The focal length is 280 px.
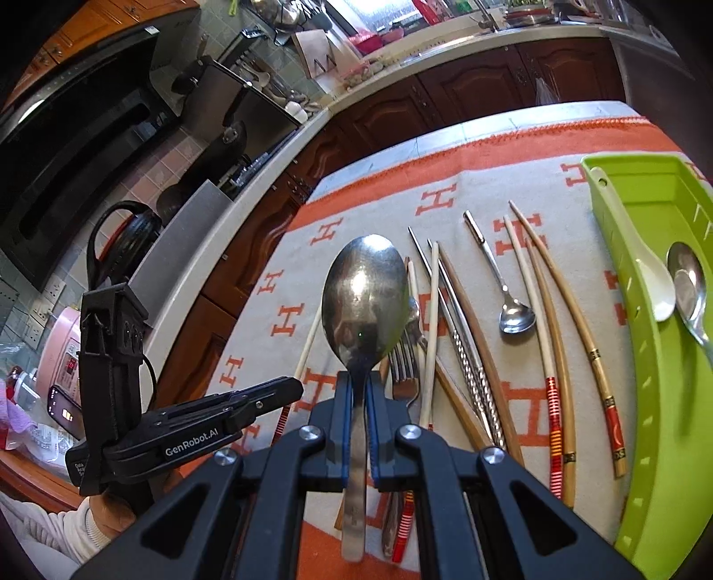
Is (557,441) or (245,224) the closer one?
(557,441)

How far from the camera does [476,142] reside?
0.996 feet

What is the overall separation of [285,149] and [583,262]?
2.371 feet

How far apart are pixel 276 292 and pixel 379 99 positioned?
80.8cm

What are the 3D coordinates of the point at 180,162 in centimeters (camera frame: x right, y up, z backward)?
(-75.7, 62.0, -85.9)

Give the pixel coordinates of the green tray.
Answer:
(646, 402)

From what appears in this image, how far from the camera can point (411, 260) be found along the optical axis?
0.25 metres

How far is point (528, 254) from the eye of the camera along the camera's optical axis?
18.0 centimetres

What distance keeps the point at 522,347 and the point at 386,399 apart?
108 millimetres

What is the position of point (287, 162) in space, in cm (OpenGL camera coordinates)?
(-18.9, 39.0, -64.2)

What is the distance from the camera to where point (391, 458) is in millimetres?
72

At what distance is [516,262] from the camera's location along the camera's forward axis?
0.18 m

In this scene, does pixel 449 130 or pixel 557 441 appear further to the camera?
pixel 449 130

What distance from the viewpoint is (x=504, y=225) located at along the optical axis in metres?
0.21

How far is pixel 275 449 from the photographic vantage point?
0.07m

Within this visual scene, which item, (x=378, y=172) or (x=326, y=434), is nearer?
(x=326, y=434)

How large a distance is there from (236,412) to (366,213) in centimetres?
29.8

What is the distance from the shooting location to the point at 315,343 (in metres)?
0.27
